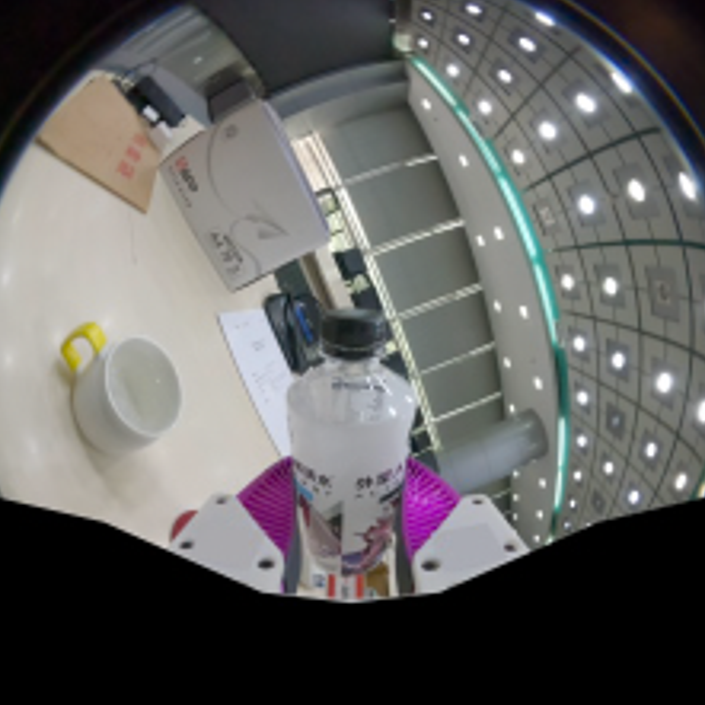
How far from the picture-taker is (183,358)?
0.33 m

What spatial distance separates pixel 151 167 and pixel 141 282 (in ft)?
0.82

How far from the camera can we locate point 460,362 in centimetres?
580.7

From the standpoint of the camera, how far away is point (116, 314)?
222 mm

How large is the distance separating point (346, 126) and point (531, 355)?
17.388ft

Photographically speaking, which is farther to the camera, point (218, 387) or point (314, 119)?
point (314, 119)

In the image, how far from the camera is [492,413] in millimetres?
6263

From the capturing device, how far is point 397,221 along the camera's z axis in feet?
15.55

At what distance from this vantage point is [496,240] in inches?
144.49

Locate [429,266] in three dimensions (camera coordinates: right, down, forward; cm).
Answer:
(147.8, -166.1, 507.1)

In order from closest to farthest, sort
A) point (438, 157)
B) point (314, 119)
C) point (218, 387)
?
point (218, 387)
point (314, 119)
point (438, 157)

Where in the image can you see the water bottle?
[346,425]

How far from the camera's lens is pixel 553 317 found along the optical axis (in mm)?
2926

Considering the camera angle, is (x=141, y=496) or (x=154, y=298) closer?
(x=141, y=496)

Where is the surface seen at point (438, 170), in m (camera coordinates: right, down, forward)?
(1.635, -3.443, 4.270)

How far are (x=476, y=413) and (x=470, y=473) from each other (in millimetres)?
2406

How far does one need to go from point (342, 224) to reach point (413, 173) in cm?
169.2

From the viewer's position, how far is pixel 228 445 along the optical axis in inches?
13.86
